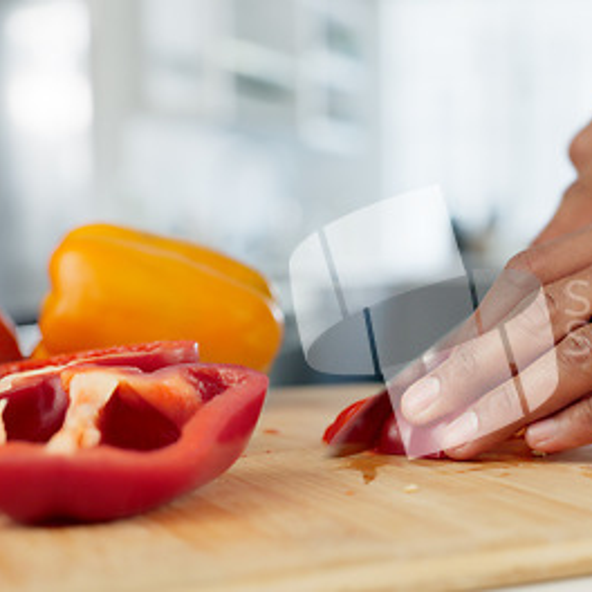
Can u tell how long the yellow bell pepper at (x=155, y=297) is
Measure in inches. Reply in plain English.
It measures roughly 3.8 in.
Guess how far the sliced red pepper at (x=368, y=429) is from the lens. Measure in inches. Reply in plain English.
22.0 in, roughly.
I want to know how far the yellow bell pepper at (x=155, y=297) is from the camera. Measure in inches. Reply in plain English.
The depth is 26.7 in.
